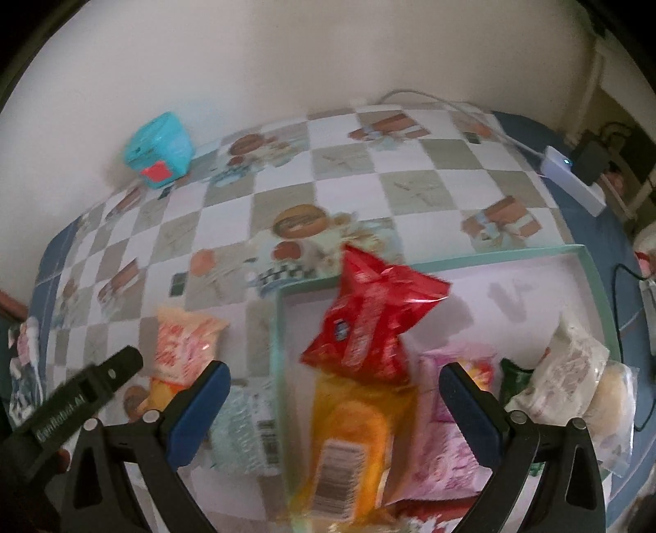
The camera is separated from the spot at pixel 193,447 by 6.6 cm.
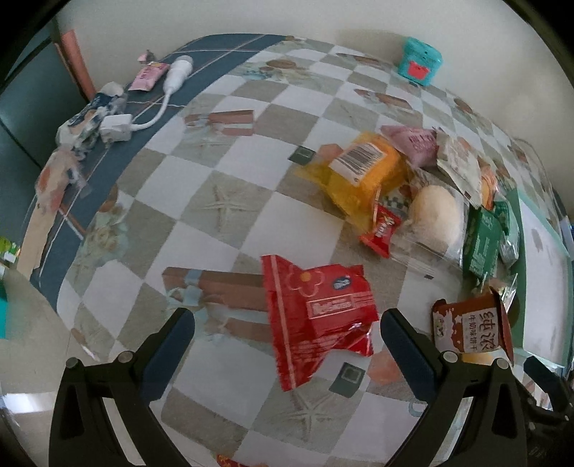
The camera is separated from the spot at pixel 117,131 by 19.8 cm.
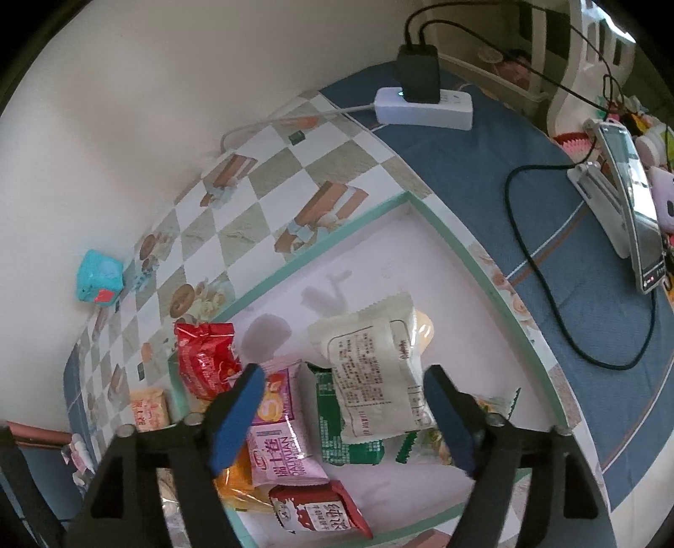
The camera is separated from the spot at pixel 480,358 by 16.8 cm.
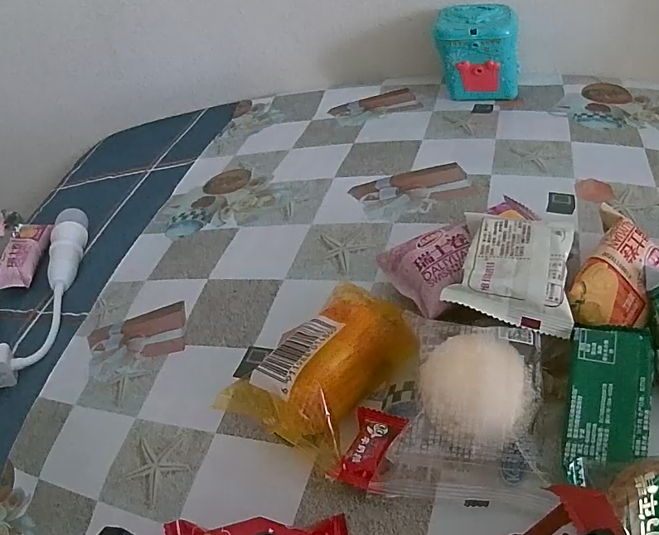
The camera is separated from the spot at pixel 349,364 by 24.6 cm.
